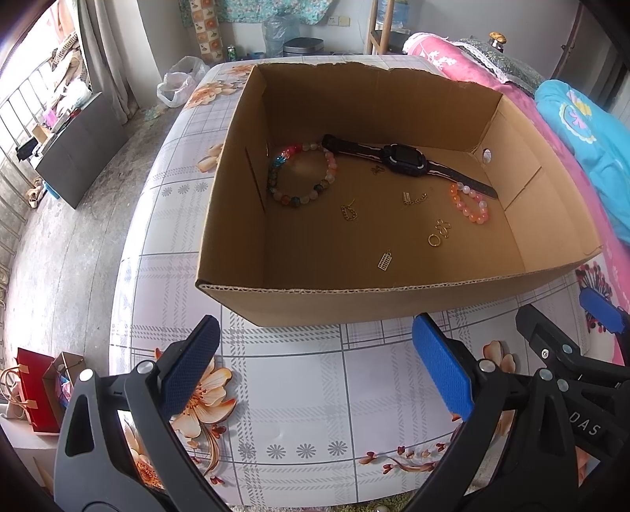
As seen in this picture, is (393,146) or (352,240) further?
(393,146)

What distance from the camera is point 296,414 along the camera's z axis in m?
0.161

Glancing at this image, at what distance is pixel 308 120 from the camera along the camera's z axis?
0.248 m

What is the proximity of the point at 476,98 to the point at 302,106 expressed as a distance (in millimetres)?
215

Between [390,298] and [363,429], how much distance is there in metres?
0.134

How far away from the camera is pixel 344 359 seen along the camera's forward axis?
0.182 metres

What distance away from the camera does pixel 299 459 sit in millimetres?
143

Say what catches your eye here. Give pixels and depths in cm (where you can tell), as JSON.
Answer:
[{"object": "multicolour bead bracelet", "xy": [301, 177]}, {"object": "watch", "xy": [401, 160], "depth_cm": 25.1}, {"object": "cardboard box", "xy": [354, 301]}, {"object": "floral tablecloth", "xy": [299, 394], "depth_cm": 16.9}]

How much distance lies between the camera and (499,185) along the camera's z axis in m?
0.244

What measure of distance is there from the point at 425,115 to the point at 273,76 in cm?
18.0

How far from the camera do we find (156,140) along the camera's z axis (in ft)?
3.288

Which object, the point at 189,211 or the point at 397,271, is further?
the point at 189,211

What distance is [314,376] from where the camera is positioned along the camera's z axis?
0.576 ft

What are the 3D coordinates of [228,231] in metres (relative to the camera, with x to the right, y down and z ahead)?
(-0.048, -0.011, 0.126)

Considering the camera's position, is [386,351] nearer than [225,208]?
No

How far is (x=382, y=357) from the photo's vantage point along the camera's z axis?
18.1cm

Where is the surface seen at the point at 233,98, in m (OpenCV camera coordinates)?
(-0.147, -0.270, 0.348)

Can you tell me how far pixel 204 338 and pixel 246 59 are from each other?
6.897ft
